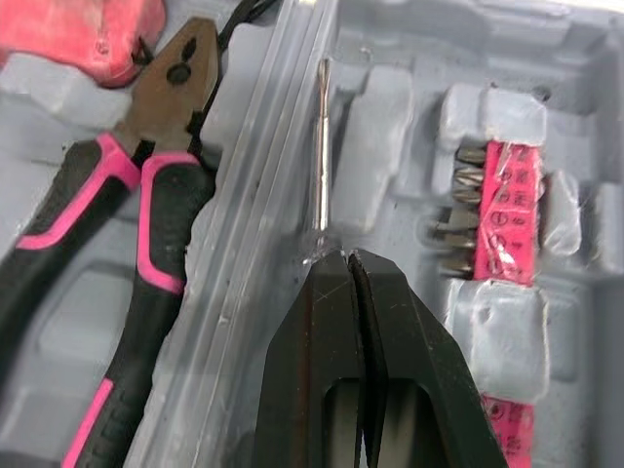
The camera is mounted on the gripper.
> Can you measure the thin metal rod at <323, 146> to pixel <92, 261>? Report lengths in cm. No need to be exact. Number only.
8
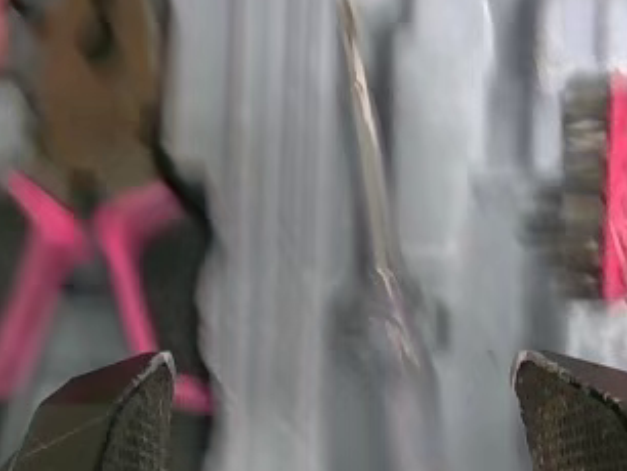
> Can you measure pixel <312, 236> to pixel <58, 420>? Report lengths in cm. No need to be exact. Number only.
9
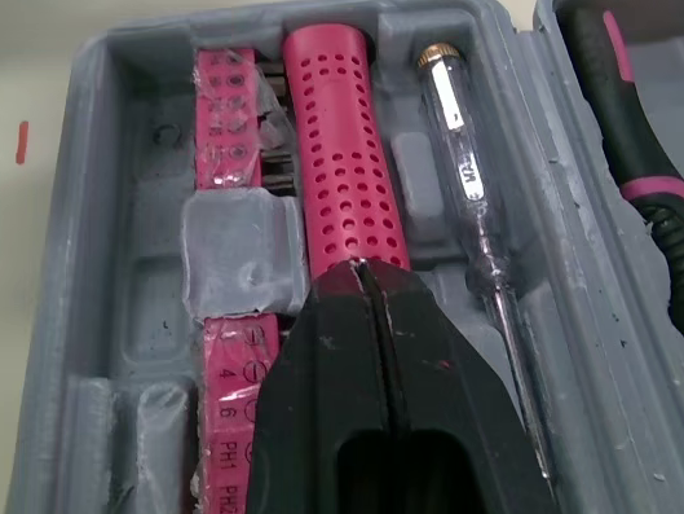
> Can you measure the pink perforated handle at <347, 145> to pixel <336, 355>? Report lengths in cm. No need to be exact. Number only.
7
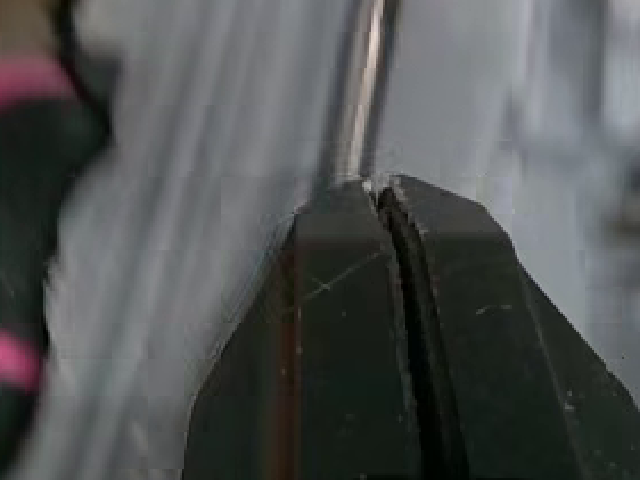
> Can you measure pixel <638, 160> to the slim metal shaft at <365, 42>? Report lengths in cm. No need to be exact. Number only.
4
